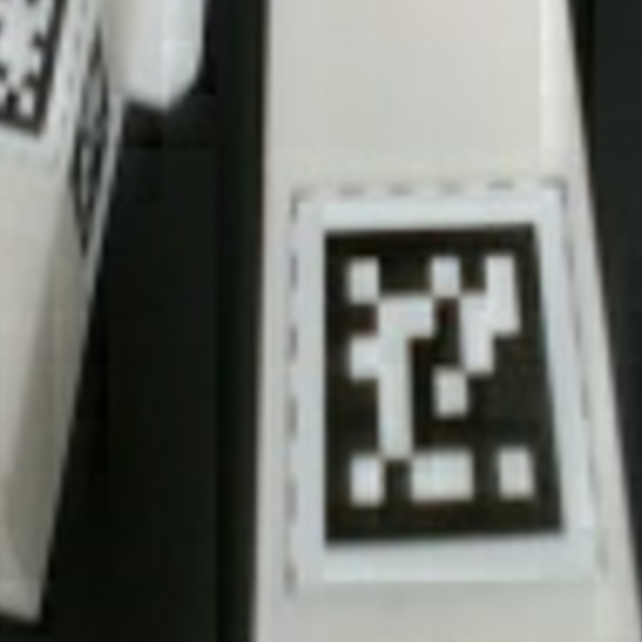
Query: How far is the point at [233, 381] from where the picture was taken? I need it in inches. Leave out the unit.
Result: 8.4
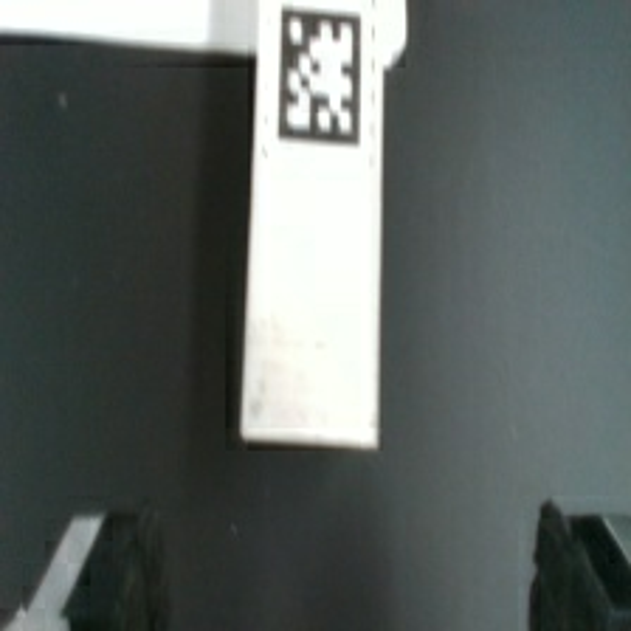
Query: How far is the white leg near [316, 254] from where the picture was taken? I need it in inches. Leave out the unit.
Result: 4.0
